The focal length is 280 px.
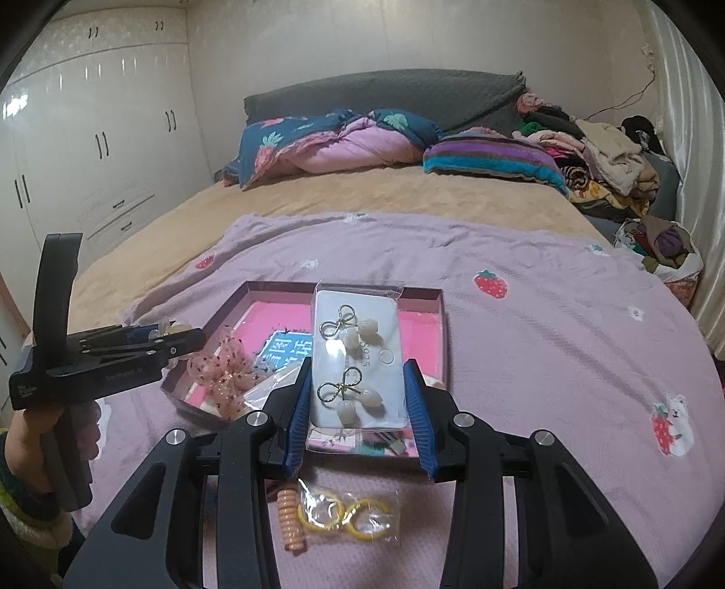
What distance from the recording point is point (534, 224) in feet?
1.949

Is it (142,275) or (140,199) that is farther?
(140,199)

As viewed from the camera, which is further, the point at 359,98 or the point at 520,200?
the point at 359,98

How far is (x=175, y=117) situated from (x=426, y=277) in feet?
9.389

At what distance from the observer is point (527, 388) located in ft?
0.814

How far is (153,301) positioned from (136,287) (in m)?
0.240

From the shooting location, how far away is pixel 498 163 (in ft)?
2.995

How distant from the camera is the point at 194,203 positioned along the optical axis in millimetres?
1226

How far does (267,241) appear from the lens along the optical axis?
0.601 meters

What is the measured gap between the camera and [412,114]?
108.5 cm

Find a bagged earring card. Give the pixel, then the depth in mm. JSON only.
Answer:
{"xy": [356, 358], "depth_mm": 119}

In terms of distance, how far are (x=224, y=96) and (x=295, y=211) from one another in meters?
2.253

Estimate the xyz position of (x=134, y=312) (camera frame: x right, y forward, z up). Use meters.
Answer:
(-0.430, 0.400, -0.028)

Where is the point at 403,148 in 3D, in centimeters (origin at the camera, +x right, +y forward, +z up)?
(19.7, 112.4, 67.4)

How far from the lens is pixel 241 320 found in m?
0.402

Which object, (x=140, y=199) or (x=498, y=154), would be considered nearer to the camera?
(x=498, y=154)

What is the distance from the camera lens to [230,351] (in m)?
0.305

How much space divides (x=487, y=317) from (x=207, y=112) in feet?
9.947
